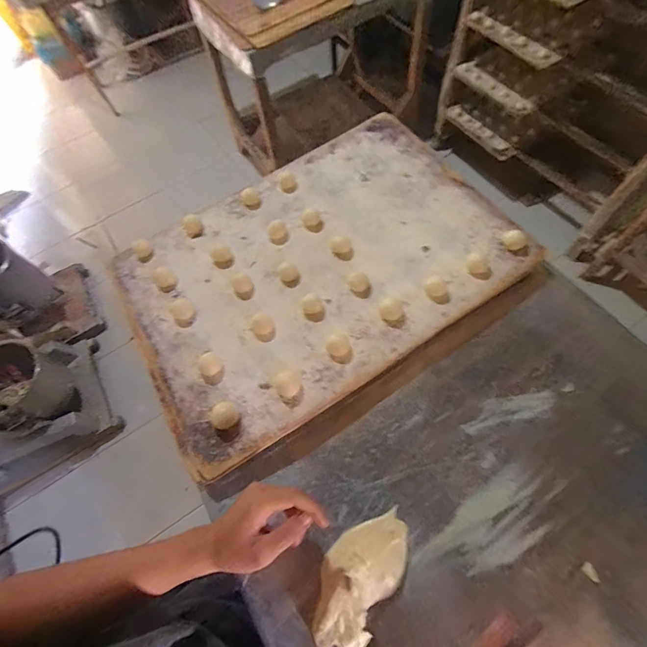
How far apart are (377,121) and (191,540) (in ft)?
2.474

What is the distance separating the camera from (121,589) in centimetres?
35.7

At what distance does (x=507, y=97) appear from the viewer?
1.425 metres

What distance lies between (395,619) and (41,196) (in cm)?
269.8

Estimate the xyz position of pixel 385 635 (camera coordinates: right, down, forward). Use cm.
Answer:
(6.9, 35.1, 39.7)

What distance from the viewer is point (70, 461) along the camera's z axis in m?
1.392

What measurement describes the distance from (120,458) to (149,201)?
1.468 meters

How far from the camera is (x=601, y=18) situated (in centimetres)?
121.4

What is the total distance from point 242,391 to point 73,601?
0.267 meters

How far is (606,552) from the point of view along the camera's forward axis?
0.410 metres

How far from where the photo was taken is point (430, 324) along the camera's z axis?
0.518 metres

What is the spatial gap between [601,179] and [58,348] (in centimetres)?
253.7

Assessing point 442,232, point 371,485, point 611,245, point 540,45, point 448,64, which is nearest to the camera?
point 371,485

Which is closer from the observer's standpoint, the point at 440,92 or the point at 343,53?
the point at 440,92

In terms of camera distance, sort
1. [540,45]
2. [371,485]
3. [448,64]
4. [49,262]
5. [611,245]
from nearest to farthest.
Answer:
[371,485], [540,45], [611,245], [448,64], [49,262]

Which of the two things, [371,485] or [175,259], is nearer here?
[371,485]

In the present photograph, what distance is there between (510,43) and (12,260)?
6.561 ft

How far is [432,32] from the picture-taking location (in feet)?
5.119

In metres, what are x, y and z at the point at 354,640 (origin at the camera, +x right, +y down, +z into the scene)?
(0.032, 0.334, 0.372)

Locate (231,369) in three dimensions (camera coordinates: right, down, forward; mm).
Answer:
(-135, 67, 515)

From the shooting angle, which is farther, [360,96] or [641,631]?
[360,96]

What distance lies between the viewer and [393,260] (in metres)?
0.571

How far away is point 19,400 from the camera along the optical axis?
3.929 feet
